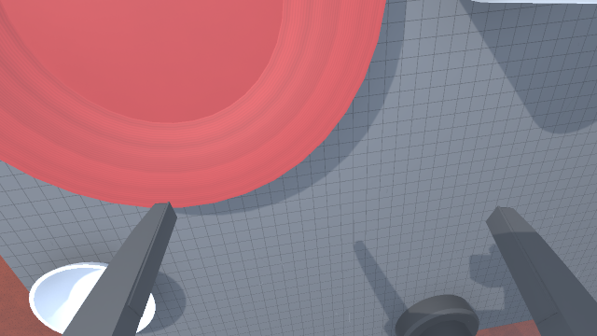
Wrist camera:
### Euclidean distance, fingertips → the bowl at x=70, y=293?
26.7 centimetres

